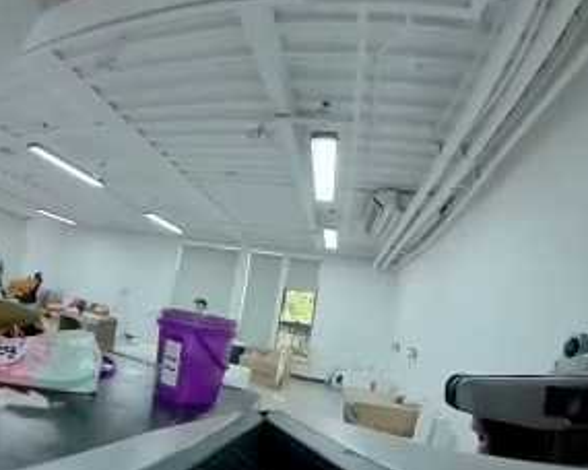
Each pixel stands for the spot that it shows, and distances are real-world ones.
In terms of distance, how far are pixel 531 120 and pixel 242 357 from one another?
406.1cm

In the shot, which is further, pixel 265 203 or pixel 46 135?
pixel 265 203

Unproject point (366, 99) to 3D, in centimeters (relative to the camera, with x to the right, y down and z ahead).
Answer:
(53.1, -97.9, 219.3)

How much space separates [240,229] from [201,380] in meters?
3.939

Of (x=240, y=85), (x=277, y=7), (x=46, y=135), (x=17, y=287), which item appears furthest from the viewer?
(x=17, y=287)

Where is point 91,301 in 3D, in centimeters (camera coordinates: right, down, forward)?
(-285.9, 92.7, 381.7)

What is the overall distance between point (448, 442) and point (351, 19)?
2.924 metres

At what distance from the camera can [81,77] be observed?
2.067m

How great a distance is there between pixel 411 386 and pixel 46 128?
5.092m

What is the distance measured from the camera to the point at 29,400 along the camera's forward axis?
307 mm

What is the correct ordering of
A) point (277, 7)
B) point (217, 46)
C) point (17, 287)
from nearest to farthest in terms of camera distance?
1. point (277, 7)
2. point (217, 46)
3. point (17, 287)

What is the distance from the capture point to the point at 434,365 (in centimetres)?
292.1

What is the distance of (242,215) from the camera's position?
4.401m

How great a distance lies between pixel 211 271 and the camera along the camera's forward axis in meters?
4.224

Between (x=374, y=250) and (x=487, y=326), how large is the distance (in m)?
2.619

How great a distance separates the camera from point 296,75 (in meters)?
2.048

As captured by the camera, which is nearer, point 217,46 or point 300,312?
point 217,46

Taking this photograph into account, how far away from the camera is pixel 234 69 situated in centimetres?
203.1

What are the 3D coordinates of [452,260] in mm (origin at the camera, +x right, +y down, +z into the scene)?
(1607, 240, 3026)

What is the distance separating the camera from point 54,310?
3664 mm

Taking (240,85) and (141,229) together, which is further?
(141,229)

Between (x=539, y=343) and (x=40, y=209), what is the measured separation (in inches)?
230.13

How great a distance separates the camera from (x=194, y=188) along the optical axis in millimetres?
4047
